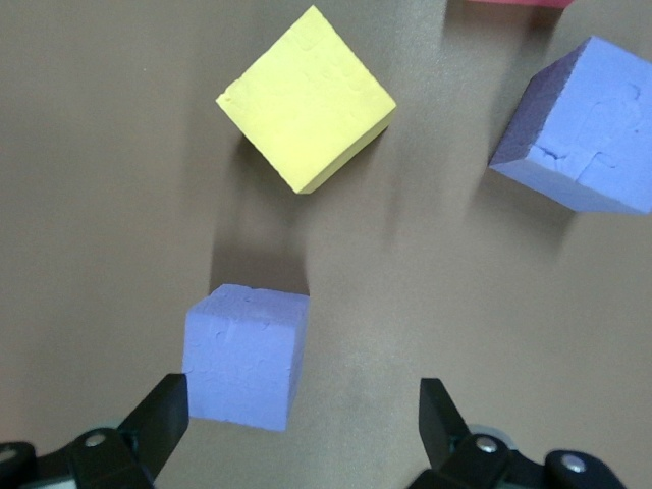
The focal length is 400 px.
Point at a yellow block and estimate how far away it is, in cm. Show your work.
Location: (309, 104)
Opposite edges: (258, 147), (357, 59)
Size in the image = √((357 - 258)² + (147 - 59)²) = 132 px
Real size ≈ 6.1 cm
Distance from the camera = focal length · real size / size in the image = 400 · 6.1 / 132 = 18.5 cm
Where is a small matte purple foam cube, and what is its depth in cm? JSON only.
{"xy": [246, 333], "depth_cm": 20.3}
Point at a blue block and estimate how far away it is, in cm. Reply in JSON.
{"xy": [576, 143], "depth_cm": 18.0}
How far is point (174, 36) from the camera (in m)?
0.24
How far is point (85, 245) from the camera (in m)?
0.26
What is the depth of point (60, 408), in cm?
28.1
